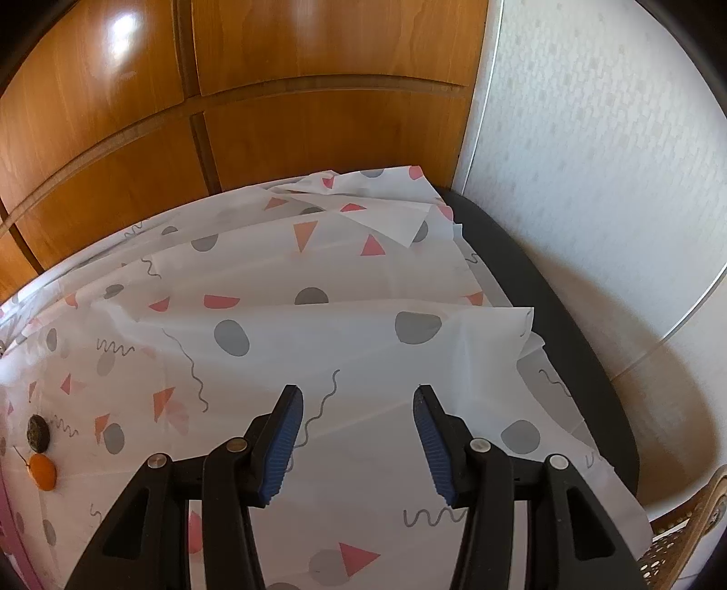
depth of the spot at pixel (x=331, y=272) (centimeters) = 27
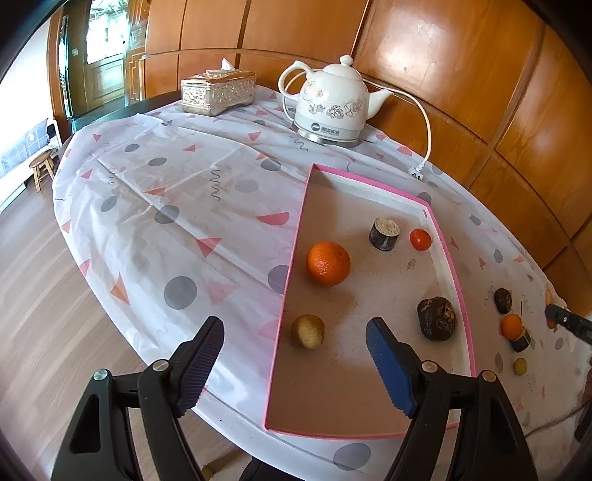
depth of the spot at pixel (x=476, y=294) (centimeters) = 26
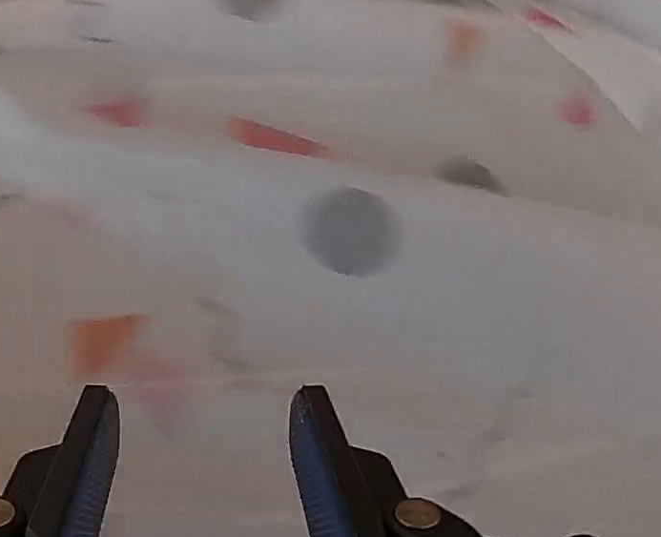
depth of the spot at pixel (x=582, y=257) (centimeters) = 19
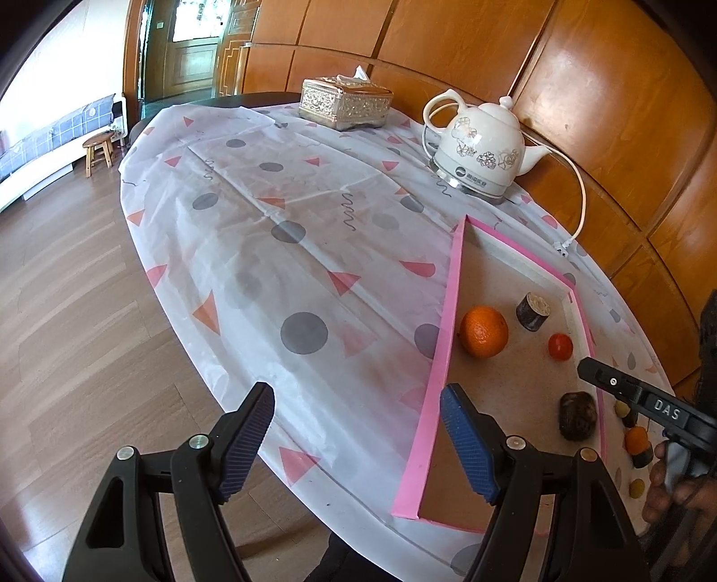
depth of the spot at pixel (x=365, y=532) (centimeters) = 13
